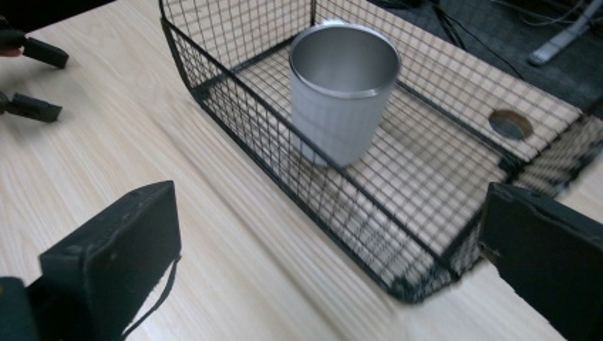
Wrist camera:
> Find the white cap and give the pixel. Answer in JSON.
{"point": null}
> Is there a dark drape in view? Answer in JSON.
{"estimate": false}
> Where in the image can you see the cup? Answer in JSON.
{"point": [342, 107]}
